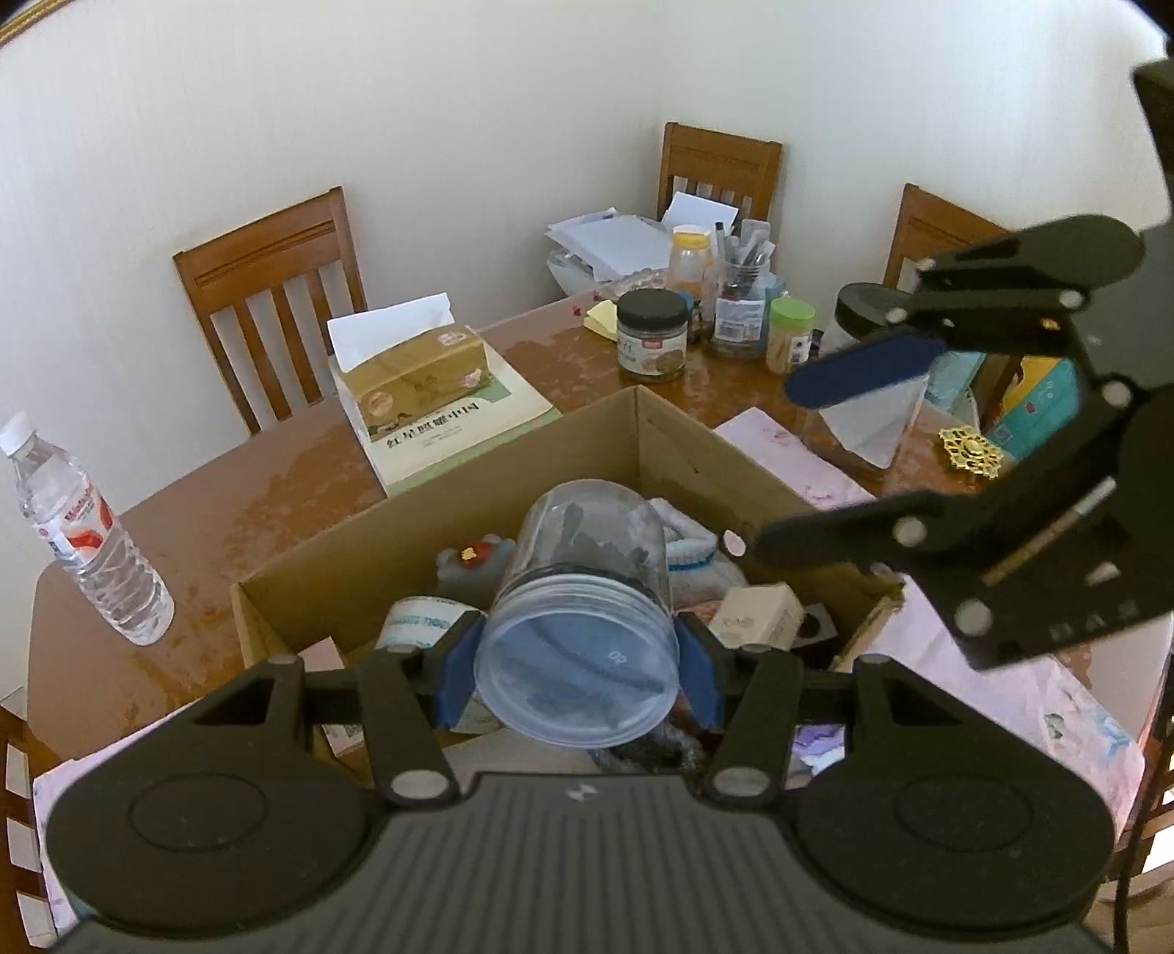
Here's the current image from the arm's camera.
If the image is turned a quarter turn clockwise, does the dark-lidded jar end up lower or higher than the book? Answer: lower
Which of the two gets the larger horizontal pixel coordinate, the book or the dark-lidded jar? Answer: the dark-lidded jar
